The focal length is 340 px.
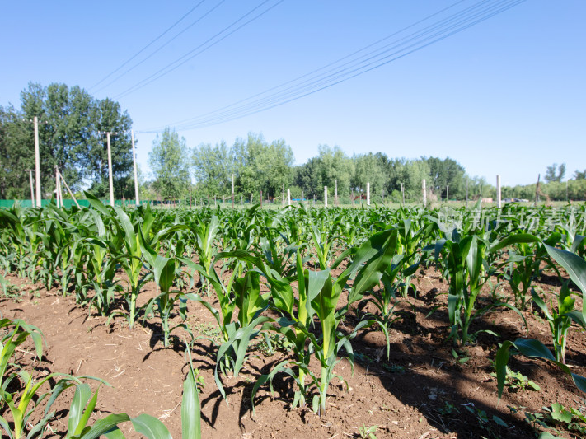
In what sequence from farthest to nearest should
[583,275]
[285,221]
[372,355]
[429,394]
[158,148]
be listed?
[158,148] → [285,221] → [372,355] → [429,394] → [583,275]

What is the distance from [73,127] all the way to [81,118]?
229 cm

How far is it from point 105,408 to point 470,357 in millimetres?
2342

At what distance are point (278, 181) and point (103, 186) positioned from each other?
86.0 ft

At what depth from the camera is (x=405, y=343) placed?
2.72m

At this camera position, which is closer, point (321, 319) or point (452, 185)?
point (321, 319)

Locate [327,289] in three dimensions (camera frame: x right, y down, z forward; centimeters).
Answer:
(17, 34, 162)

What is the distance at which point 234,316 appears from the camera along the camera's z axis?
326cm

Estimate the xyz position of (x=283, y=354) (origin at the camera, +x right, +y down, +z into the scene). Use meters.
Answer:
(-0.07, 0.99, 2.45)

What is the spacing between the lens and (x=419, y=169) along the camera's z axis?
2551 inches

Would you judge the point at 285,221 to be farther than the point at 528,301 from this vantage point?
Yes

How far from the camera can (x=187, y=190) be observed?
51.0 metres

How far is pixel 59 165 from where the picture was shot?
1867 inches

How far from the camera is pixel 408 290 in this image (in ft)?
13.0

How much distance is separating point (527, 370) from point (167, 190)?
5191cm

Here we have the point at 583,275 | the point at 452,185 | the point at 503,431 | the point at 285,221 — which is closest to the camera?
the point at 583,275

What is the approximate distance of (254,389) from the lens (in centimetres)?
165

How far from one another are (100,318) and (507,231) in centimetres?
424

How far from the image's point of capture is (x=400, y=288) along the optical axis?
365 centimetres

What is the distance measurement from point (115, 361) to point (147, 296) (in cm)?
157

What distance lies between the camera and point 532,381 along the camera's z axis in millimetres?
2078

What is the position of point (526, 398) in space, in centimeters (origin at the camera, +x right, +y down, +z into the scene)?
(134, 103, 194)
